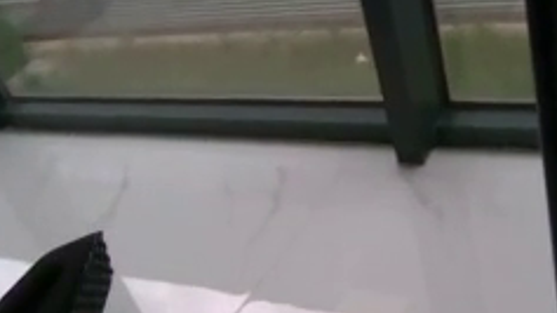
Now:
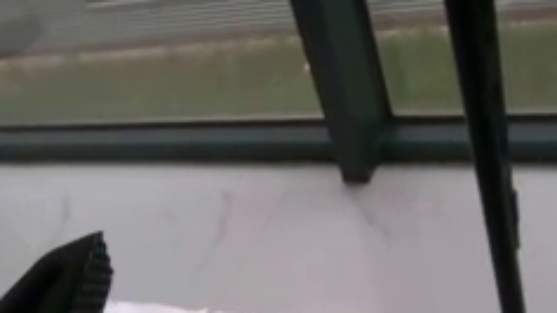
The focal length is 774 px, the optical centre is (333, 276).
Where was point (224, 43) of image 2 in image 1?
[286, 27]
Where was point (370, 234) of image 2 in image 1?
[422, 215]
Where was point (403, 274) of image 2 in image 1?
[452, 257]
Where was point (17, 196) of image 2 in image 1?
[77, 168]
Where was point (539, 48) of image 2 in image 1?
out of view
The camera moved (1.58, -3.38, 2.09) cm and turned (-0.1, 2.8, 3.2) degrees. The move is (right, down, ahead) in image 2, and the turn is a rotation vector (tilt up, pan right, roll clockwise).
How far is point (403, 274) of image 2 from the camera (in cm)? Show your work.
In image 1: (452, 257)
Lens distortion: small
Without the rotation = (452, 257) rotated by (0.1, -2.8, -3.2) degrees = (412, 250)
Disparity in y = 250 - 274 = -24 px
Pixels from centre = 250 - 276 = -26 px
Depth = (focal length · move down - pixels from centre · move ahead) / disparity = (774 · (-3.38) - (-26) · 2.09) / (-24) = (-2616.12 - (-54.34)) / (-24) = -2561.78 / (-24) = 106.7 cm
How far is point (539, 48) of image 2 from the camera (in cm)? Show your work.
In image 1: out of view, so can't triangulate
Depth ≈ 124.5 cm
